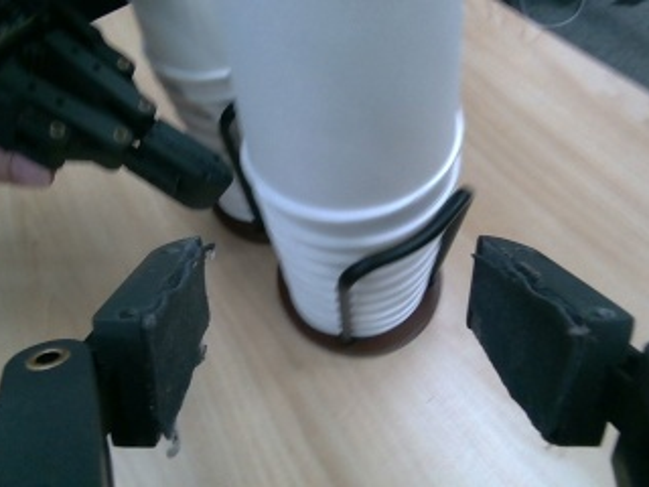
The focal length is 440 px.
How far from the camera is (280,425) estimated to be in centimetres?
25.9

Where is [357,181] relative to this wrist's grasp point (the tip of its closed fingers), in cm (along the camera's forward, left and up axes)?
(3.5, -0.8, 2.7)

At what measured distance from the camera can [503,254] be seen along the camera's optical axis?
9.1cm

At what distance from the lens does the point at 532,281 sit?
8.1cm

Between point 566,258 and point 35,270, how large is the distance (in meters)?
0.38

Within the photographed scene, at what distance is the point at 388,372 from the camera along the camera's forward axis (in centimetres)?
26.9

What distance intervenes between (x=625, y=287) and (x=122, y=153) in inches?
11.69

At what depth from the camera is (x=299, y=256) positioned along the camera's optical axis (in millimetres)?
193

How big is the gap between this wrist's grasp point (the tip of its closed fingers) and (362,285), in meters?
0.09

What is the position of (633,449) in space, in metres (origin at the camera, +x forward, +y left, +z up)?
(0.066, -0.045, -0.030)

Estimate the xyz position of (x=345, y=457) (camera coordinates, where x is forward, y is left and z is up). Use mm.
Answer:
(248, -12, -120)

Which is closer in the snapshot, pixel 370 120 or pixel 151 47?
pixel 370 120

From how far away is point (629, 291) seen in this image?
0.923 ft

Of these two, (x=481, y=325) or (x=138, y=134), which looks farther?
(x=138, y=134)

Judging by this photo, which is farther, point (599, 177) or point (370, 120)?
point (599, 177)

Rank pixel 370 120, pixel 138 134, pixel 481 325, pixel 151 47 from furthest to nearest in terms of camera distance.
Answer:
pixel 151 47 > pixel 138 134 > pixel 370 120 > pixel 481 325

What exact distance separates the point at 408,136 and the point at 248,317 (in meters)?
0.19

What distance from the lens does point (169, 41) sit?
0.20 meters

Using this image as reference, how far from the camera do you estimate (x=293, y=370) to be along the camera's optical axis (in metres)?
0.28

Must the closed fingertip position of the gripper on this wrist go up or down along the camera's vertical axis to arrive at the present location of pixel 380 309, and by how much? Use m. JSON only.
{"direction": "down", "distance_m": 0.028}

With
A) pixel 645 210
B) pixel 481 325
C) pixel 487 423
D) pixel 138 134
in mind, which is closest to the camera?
pixel 481 325

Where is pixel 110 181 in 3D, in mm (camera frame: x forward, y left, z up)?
(367, 183, 53)

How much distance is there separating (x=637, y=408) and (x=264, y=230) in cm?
26.2

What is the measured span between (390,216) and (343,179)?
0.081 ft

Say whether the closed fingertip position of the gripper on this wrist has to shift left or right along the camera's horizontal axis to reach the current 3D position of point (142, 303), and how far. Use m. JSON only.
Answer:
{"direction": "left", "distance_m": 0.033}

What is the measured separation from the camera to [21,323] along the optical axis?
310 mm

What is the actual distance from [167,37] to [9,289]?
250mm
